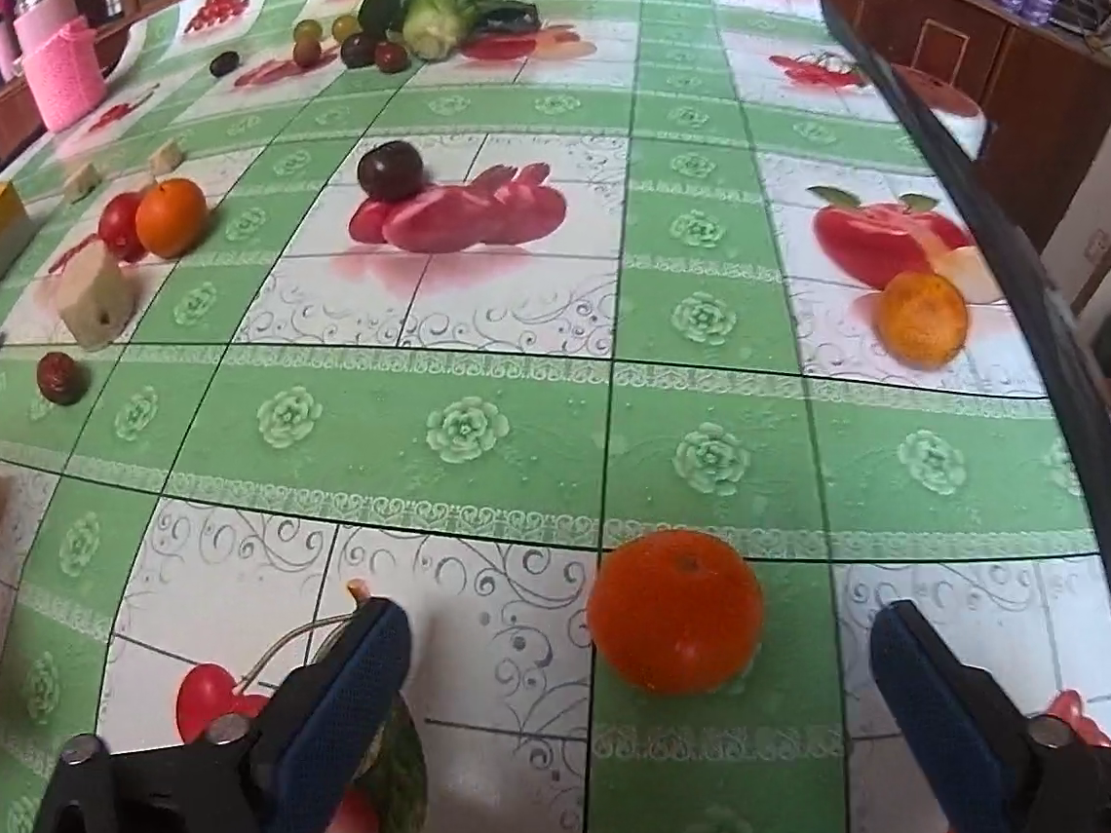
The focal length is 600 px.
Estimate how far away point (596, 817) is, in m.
0.106
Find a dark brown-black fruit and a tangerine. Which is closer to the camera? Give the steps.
Dark brown-black fruit: pixel (389, 170), depth ≈ 20.6 cm
Tangerine: pixel (676, 610), depth ≈ 11.0 cm
Depths: 11.0 < 20.6
Answer: tangerine
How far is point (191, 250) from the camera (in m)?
0.198
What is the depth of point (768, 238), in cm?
21.5
